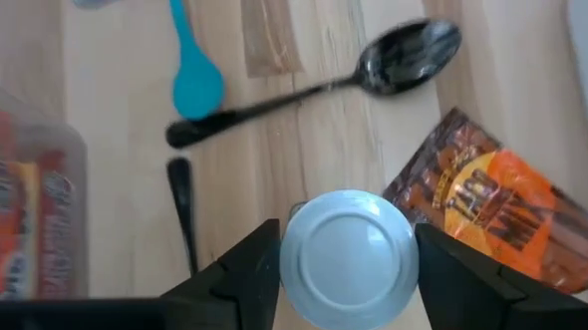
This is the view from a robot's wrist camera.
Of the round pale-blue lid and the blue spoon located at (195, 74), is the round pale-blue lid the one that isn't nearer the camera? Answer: no
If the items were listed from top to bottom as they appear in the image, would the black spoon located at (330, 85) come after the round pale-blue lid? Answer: no
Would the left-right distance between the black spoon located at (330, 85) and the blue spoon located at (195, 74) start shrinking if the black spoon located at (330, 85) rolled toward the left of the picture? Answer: yes
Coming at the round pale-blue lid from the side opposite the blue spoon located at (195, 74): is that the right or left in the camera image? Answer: right
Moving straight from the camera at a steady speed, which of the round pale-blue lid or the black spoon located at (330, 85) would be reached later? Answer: the black spoon
